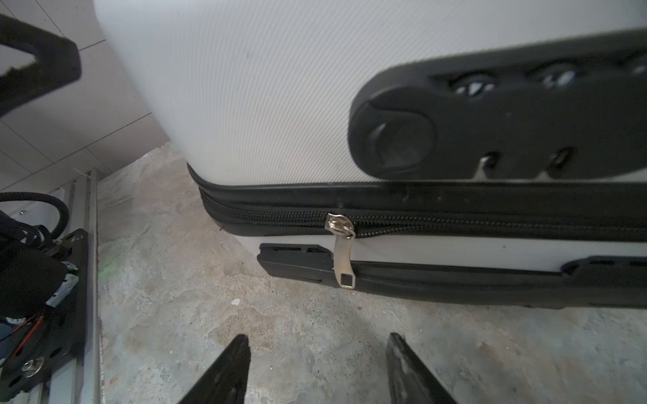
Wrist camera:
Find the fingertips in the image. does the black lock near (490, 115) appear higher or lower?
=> Higher.
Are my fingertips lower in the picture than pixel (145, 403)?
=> No.
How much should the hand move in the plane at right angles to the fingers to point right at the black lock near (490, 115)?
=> 1.9 inches right and 3.3 inches up.
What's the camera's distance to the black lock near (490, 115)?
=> 2.3 inches.
